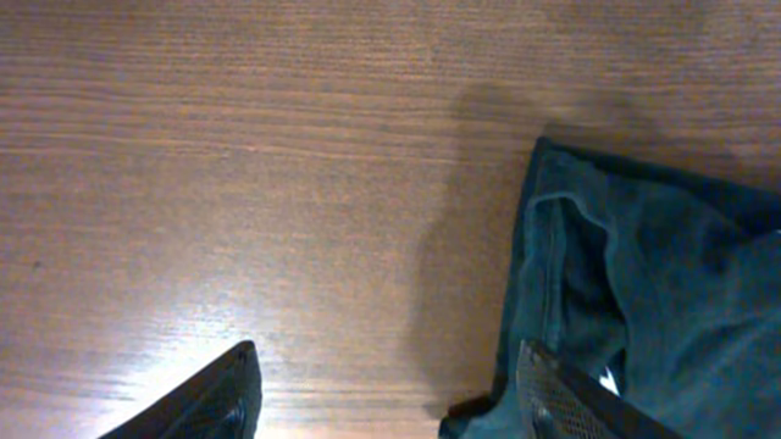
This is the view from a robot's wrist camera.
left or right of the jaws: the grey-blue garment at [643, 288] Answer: right
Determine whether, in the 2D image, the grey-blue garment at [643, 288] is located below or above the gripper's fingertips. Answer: The grey-blue garment at [643, 288] appears above the gripper's fingertips in the 2D image.
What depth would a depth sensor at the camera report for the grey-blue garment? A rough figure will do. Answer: It's roughly 20 cm from the lens.
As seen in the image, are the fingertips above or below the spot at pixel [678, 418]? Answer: In the image, the fingertips are above the spot at pixel [678, 418].
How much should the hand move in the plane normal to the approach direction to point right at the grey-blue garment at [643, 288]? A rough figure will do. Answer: Move the gripper 13 cm right and 5 cm down.
